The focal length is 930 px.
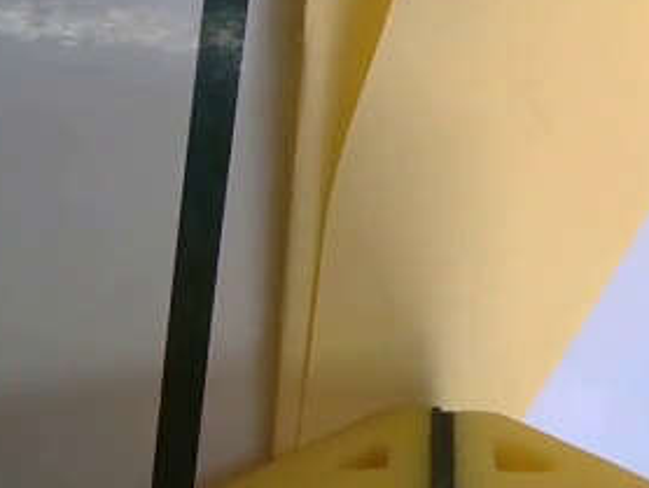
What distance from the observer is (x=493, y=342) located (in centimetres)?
10.2

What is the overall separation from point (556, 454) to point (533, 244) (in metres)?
0.027

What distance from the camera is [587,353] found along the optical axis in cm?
11.5

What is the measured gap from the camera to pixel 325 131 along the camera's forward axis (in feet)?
0.264

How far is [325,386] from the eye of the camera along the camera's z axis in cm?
8.9

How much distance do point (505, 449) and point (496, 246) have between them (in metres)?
0.023

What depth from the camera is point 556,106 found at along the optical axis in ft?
0.323

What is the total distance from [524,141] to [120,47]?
47mm

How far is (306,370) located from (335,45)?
0.029 meters

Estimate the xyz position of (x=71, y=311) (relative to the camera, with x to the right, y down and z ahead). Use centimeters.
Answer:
(-1.8, 0.5, 7.1)

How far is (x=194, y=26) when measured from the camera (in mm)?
70

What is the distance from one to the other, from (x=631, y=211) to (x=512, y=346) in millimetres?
24

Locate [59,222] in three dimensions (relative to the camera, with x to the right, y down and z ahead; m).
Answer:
(-0.019, -0.002, 0.068)

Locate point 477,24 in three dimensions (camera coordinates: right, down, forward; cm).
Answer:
(1.5, -2.1, 8.8)

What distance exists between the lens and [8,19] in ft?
0.204

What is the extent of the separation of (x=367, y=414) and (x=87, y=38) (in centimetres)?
4.6

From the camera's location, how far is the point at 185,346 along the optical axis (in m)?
0.078

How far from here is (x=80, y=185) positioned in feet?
0.225
